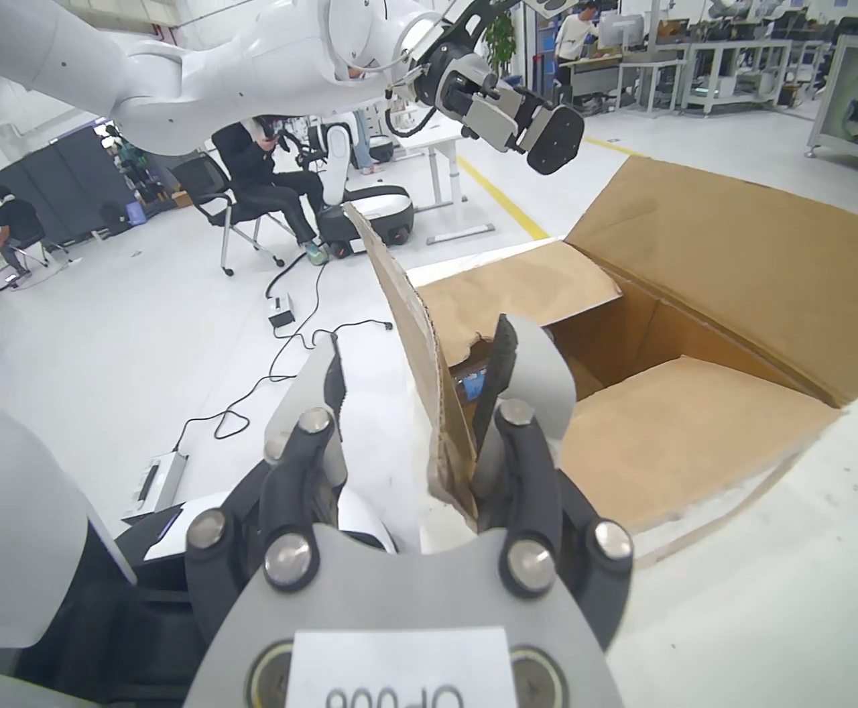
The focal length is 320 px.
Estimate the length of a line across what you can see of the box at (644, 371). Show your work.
Actual size ≈ 38.0 cm
Endpoints: (601, 194), (687, 543)
Apparent size = √((687 − 601)² + (543 − 194)²) = 359 px
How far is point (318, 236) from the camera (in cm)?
225.3
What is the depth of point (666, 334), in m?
0.294
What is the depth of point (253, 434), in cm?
122.6
